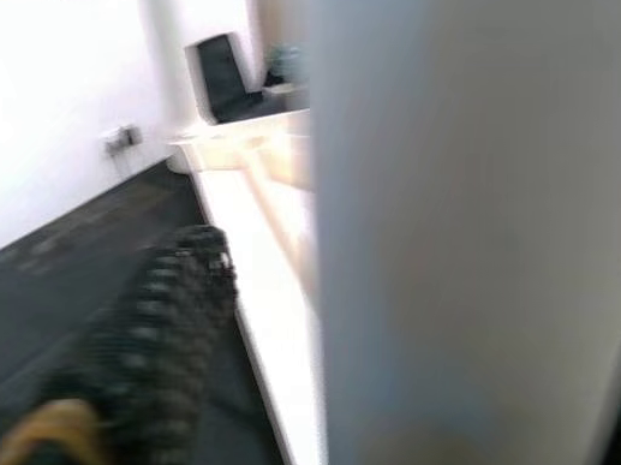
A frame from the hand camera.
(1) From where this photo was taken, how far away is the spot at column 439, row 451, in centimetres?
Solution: 6.1 cm
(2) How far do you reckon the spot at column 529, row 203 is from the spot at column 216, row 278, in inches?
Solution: 2.1 in
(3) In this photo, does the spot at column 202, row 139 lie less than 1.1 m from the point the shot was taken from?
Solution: Yep
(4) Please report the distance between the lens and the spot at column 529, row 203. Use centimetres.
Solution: 4.6 cm
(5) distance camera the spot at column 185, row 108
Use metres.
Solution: 0.476 m
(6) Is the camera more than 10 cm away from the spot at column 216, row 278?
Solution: Nope
